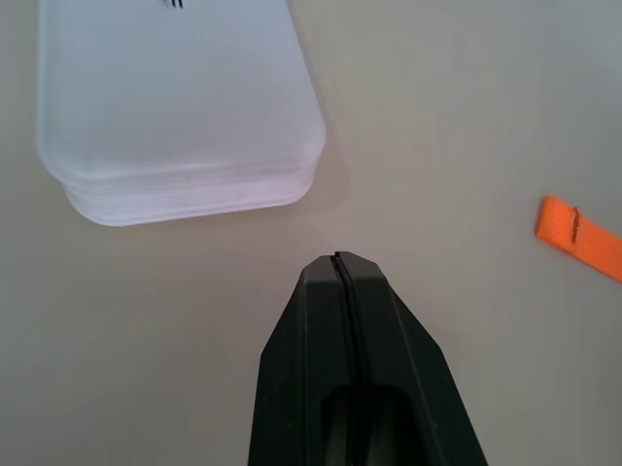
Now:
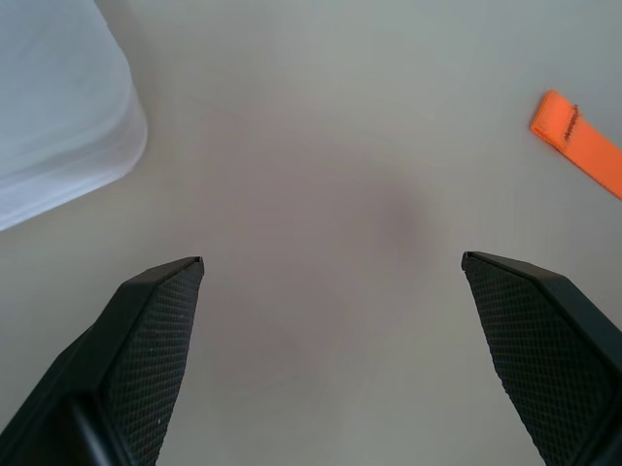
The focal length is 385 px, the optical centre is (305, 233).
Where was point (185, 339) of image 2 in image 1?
on the gripper
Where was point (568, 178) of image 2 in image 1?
[583, 276]
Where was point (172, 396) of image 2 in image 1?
on the gripper
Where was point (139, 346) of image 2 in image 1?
on the gripper
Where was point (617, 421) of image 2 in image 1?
on the gripper
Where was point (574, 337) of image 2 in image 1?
on the gripper
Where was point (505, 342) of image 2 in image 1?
on the gripper
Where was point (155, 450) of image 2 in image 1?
on the gripper
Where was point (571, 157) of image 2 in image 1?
[582, 259]
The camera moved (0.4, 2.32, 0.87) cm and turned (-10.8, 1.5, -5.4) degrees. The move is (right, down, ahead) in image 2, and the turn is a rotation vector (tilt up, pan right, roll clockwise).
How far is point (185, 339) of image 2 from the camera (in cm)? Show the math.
Match in image 1: it moves with the camera, so can't triangulate
Depth ≈ 8.5 cm
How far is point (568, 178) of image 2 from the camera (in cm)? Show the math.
Match in image 1: (583, 276)
Lens distortion: small
Without the rotation = (583, 276) rotated by (10.8, -1.5, 5.4) degrees = (564, 228)
Shift in y = 228 - 178 = 50 px
Pixels from centre = 228 - 233 = -5 px
Depth = (focal length · move down - pixels from centre · move ahead) / shift = (385 · 2.32 - (-5) · 0.87) / 50 = (893.2 - (-4.35)) / 50 = 897.55 / 50 = 18.0 cm
